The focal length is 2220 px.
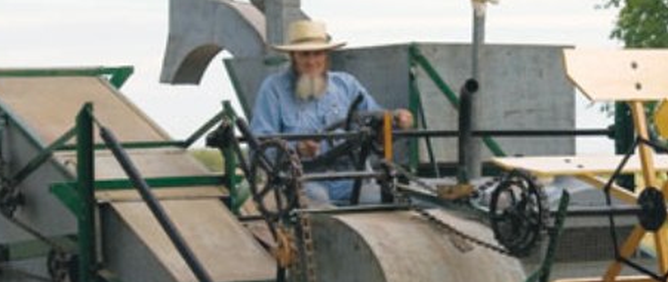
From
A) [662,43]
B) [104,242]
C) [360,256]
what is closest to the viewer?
[360,256]

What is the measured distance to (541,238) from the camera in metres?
8.55

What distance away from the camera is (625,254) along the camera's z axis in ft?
30.4

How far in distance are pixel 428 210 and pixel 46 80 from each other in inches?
128

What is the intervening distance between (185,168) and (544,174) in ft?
7.82

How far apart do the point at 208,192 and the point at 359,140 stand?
84 centimetres

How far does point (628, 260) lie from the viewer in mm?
9333

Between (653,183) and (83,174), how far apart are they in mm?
2887

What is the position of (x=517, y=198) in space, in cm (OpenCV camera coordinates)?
(73, 23, 885)

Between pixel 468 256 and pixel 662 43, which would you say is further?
pixel 662 43

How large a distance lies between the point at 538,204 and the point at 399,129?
2842mm

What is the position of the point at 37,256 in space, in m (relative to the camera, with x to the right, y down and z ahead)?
(-1.45, 0.56, 10.98)

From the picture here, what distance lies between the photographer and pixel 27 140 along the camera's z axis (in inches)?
434

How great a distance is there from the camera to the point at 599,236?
34.8 feet

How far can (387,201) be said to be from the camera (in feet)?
33.0

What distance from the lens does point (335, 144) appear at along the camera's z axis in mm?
11271

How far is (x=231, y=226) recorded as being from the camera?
416 inches

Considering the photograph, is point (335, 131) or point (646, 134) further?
point (335, 131)

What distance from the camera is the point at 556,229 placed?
8359mm

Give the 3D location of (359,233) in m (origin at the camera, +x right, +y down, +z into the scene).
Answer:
(0.10, 0.37, 8.77)

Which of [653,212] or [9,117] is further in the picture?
[9,117]

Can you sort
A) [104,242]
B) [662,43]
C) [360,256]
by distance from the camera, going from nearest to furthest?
[360,256] < [104,242] < [662,43]

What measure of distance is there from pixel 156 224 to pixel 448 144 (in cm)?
324
